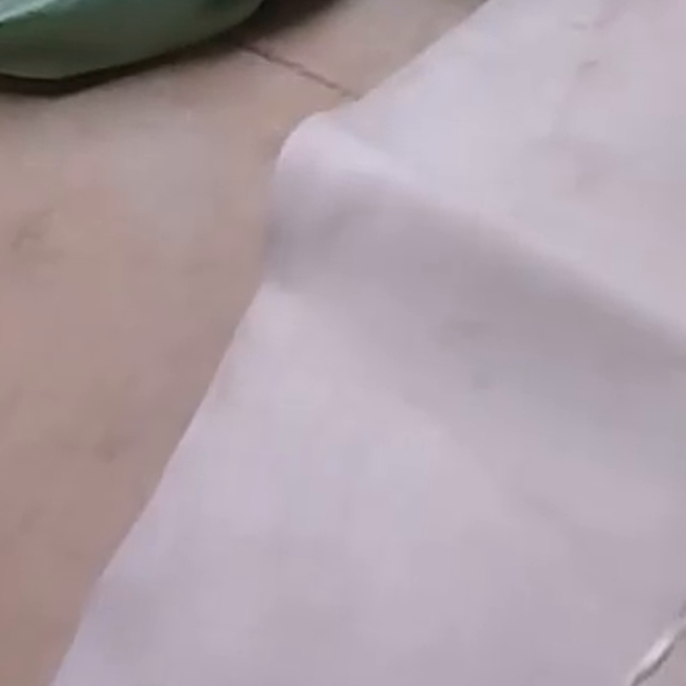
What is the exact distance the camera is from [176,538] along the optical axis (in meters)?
0.995

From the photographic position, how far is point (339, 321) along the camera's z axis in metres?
1.095

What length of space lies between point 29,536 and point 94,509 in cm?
5.7

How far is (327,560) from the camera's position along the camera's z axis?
1005mm

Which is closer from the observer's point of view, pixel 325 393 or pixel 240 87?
pixel 325 393

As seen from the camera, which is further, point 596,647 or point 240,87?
point 240,87

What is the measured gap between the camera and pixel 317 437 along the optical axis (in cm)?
105.0

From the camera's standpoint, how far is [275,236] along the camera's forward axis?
1.124m

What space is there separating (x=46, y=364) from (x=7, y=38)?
384 mm

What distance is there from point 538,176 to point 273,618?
520 mm

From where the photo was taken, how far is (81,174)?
1.240m

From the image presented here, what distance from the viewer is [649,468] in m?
1.047

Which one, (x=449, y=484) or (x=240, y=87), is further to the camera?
(x=240, y=87)

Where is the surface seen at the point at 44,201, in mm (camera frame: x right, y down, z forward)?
(-317, -149, 1224)

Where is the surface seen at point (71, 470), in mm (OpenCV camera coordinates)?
(-234, 109, 1023)

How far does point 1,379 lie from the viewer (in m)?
1.073

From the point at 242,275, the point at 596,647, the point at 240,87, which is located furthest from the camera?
the point at 240,87

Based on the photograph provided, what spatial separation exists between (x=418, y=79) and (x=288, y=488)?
19.67 inches

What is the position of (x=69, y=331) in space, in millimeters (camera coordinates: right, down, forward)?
(-261, -10, 1116)

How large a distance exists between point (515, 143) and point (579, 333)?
0.241m

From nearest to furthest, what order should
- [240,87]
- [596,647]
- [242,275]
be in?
[596,647] → [242,275] → [240,87]

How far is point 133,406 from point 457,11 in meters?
0.654

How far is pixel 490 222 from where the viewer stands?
1.161 m
